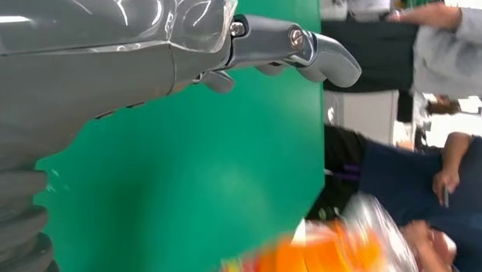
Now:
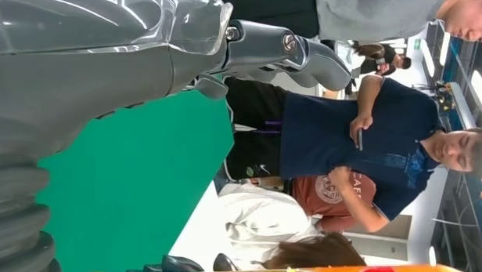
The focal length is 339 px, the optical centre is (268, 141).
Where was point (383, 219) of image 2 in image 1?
out of view
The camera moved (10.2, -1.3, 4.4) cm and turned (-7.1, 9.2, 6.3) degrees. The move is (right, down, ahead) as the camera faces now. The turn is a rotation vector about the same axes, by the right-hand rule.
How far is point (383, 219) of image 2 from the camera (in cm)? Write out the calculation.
Match in image 1: out of view, so can't triangulate
Estimated depth ≈ 141.7 cm
